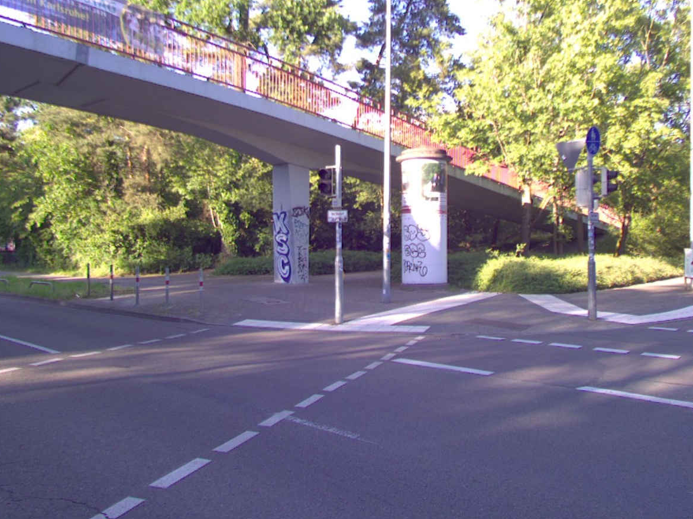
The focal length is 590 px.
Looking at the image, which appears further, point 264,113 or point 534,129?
point 534,129

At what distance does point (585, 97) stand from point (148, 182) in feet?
68.1

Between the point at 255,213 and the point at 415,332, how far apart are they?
68.7 ft

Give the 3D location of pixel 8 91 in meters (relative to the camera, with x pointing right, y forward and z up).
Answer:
(-7.90, 13.70, 3.81)

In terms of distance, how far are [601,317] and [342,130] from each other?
9634mm

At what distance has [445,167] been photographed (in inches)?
682

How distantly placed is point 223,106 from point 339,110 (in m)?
4.51

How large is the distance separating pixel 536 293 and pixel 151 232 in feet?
55.7

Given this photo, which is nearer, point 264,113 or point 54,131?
point 264,113

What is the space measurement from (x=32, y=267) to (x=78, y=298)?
1814 centimetres

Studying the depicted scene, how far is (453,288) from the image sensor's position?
17.5 metres

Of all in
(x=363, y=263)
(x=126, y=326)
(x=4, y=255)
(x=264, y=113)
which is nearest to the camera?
(x=126, y=326)

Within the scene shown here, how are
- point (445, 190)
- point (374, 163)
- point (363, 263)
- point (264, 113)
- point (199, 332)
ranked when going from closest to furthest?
1. point (199, 332)
2. point (264, 113)
3. point (445, 190)
4. point (374, 163)
5. point (363, 263)

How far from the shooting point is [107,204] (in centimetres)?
2776

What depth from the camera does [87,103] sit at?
47.3 feet

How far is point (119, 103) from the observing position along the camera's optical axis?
47.3 ft

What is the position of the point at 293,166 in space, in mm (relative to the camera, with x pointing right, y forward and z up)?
(-1733, 19248, 2961)

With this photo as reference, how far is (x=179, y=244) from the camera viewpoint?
27.8 m

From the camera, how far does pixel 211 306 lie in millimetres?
14413

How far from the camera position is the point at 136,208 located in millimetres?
27700

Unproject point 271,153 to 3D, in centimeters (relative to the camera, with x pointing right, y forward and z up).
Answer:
(-236, 1840, 324)

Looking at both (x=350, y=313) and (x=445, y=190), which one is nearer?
(x=350, y=313)

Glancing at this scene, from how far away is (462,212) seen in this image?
107 feet
